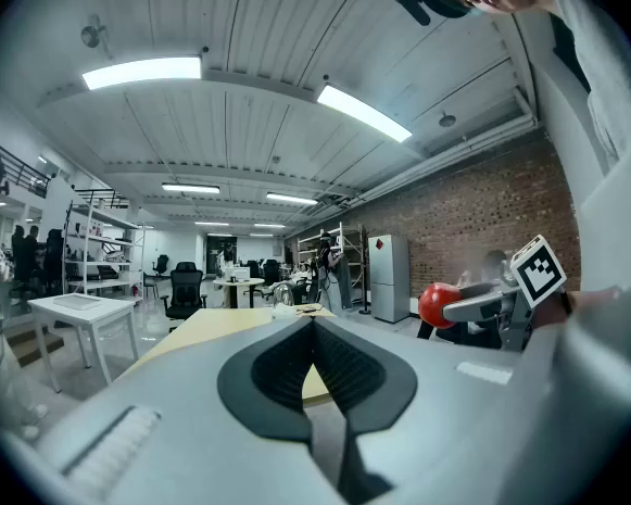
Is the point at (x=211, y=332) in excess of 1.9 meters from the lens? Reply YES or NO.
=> NO
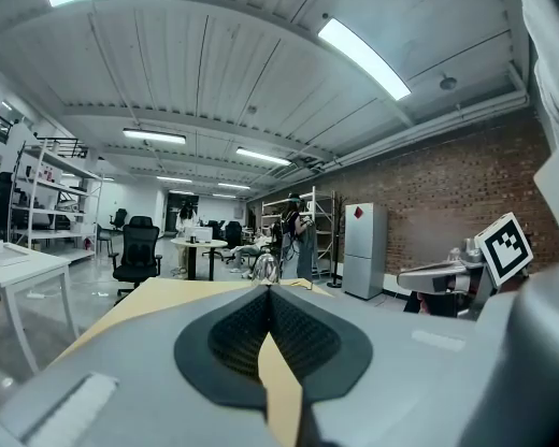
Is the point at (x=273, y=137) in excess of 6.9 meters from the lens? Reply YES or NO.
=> NO
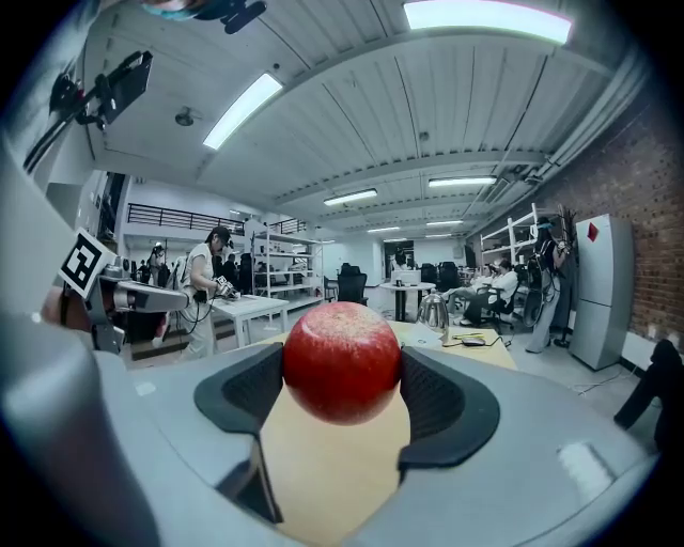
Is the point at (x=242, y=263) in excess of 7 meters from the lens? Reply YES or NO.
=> NO
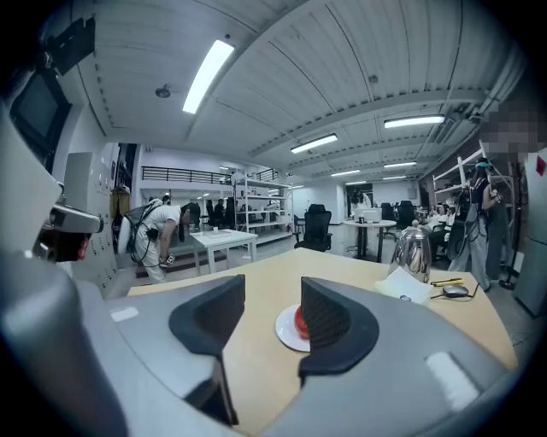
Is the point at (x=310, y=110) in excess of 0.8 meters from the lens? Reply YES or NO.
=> YES
